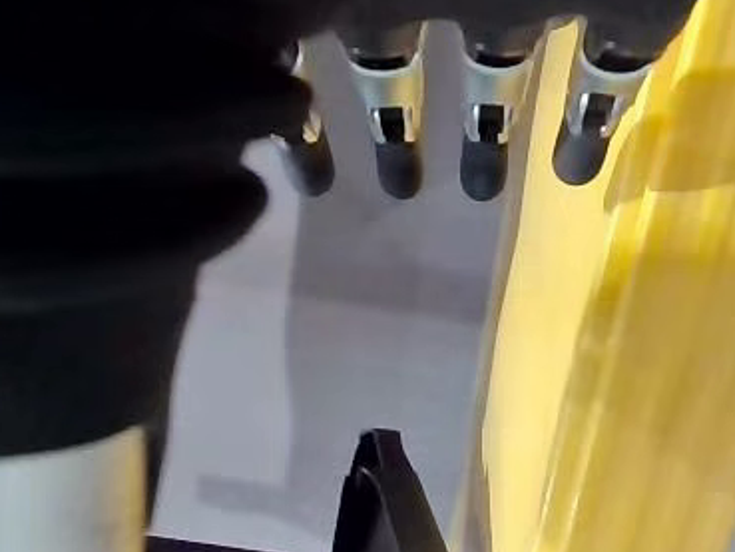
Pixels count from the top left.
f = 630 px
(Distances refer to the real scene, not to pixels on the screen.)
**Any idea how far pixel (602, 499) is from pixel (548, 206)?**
Approximately 11 cm

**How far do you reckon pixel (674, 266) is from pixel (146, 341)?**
Approximately 16 cm

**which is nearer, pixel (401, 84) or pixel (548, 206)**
Pixel (401, 84)

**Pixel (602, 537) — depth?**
Approximately 21 cm

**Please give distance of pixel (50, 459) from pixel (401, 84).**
Approximately 11 cm

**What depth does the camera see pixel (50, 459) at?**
Approximately 7 cm

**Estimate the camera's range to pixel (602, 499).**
Approximately 21 cm

